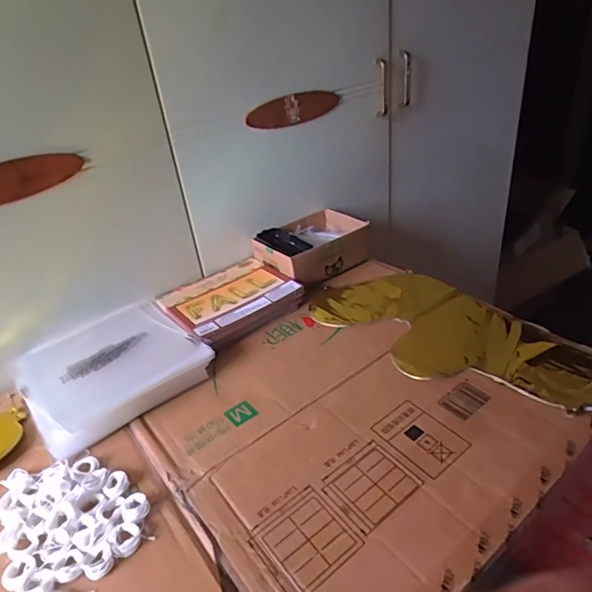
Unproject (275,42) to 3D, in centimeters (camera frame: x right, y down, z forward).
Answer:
(-5.1, -64.9, 119.4)

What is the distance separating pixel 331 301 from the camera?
78.1 centimetres

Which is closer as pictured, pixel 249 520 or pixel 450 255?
pixel 249 520

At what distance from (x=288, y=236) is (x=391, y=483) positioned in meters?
0.517

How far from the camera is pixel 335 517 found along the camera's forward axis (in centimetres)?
45.6

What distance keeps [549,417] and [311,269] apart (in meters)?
0.437

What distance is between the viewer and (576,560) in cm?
65.6

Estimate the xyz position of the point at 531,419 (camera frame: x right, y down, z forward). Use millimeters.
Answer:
(276, 145, 545)

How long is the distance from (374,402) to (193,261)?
1.391 feet

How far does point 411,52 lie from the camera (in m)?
0.981

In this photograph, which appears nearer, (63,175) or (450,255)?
(63,175)

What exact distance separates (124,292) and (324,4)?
716 millimetres

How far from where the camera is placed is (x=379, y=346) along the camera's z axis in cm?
67.3

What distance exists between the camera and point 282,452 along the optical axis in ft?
1.718

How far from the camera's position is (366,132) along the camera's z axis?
0.959m

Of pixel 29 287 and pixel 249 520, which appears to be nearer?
pixel 249 520

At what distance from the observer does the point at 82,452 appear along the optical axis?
559 mm

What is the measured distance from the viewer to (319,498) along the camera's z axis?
18.63 inches

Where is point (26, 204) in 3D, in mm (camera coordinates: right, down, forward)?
(-361, -123, 624)

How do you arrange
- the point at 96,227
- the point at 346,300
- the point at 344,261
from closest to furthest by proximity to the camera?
1. the point at 96,227
2. the point at 346,300
3. the point at 344,261

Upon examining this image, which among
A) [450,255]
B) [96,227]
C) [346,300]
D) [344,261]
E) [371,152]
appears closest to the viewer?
[96,227]

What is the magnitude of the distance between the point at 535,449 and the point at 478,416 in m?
0.067

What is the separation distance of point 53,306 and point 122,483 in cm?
31.2
